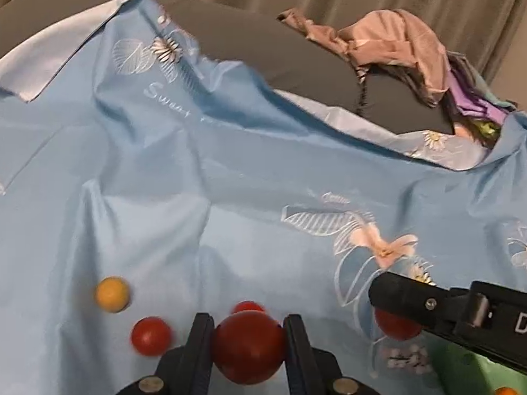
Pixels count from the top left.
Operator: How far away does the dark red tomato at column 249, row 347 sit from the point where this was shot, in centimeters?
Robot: I'd say 11 centimeters.
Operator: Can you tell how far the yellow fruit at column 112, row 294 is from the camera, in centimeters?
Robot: The yellow fruit at column 112, row 294 sits about 22 centimeters away.
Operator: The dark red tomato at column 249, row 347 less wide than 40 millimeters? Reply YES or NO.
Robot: YES
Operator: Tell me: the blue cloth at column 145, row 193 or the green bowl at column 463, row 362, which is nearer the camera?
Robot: The green bowl is in front.
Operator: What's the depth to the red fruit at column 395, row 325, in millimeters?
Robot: Approximately 139 millimeters.
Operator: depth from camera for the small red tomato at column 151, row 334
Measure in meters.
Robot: Maybe 0.20 meters.
